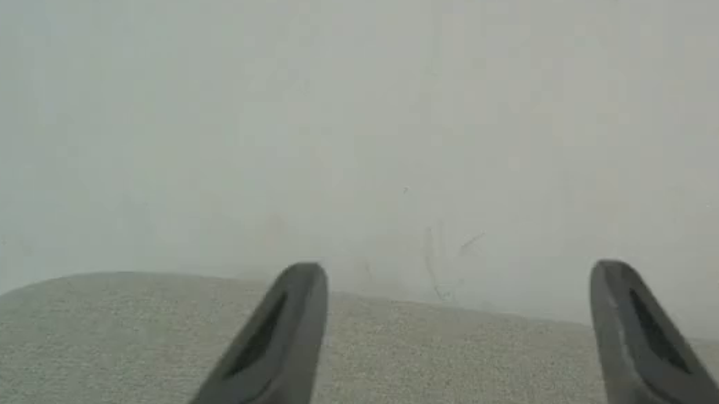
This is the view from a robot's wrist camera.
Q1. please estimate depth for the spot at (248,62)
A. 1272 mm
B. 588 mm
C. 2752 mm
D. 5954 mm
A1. B. 588 mm

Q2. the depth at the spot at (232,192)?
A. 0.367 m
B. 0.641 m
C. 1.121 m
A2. B. 0.641 m

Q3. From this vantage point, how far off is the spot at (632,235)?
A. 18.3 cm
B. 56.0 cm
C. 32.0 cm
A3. B. 56.0 cm

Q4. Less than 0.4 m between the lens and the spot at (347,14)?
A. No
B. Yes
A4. A. No

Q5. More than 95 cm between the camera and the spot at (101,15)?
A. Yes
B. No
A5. B. No

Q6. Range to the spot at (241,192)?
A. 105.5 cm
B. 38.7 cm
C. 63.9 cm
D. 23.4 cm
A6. C. 63.9 cm

